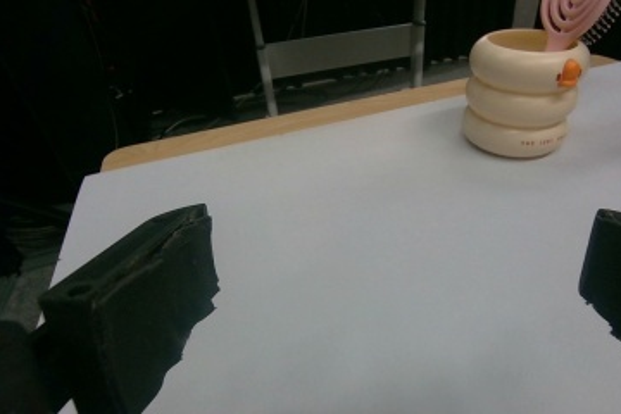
<question>please estimate depth for the cup
[millimeters]</question>
<answer>Maybe 310 mm.</answer>
<question>For my lab report, what is the width of the cup in millimeters?</question>
<answer>roughly 92 mm</answer>
<question>How far is the pink hairbrush at 577,19 away from the cup at 523,81 in millimeters?</question>
<answer>~69 mm</answer>
